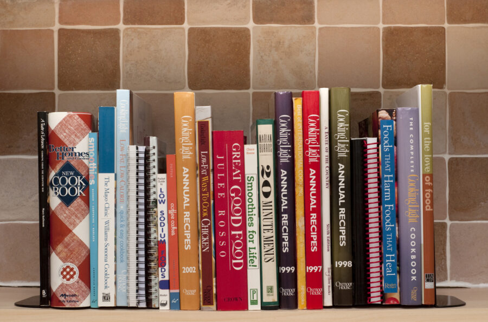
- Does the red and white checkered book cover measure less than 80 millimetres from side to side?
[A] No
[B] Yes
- B
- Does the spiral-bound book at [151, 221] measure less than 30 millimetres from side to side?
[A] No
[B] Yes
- B
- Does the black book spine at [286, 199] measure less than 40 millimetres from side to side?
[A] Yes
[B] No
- A
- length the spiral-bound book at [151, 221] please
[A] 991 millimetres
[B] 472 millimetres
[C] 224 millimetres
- C
